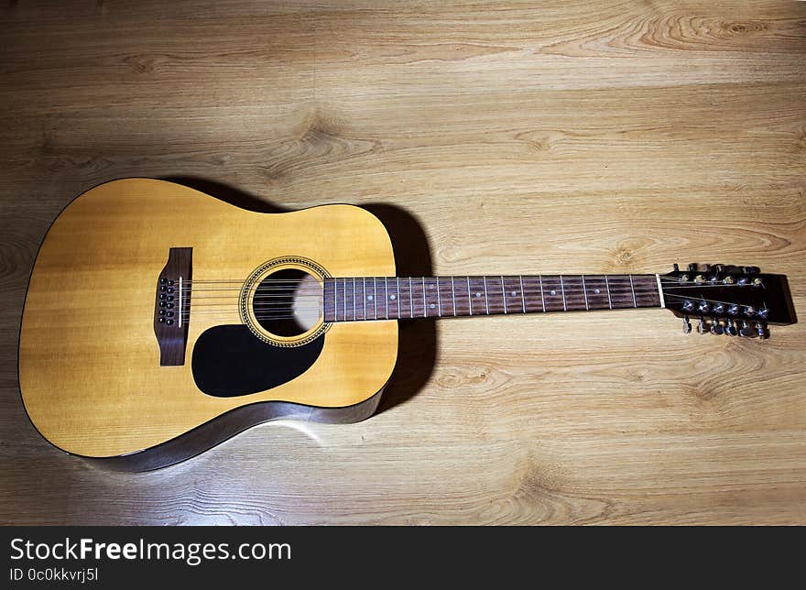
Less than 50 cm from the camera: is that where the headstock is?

no

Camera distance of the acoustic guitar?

roughly 92.2 cm

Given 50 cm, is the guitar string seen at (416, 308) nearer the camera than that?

no

